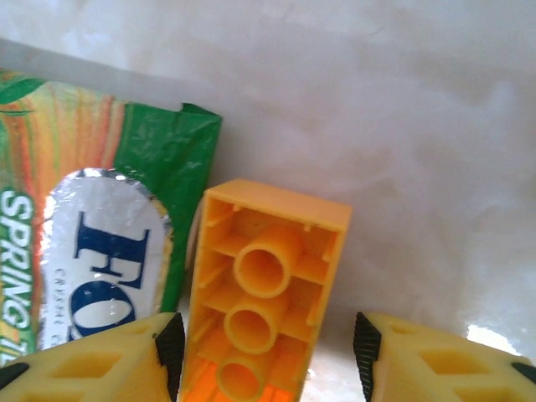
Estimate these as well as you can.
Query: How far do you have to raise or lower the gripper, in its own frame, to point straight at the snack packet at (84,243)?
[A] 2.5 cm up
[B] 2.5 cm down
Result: [A]
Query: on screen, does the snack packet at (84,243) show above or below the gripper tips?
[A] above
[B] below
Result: [A]
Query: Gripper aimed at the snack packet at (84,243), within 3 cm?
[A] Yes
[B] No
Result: [B]
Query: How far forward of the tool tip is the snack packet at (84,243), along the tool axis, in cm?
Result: 0.7 cm
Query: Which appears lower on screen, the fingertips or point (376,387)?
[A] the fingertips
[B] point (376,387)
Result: [B]
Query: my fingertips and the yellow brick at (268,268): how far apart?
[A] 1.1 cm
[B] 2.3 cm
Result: [B]
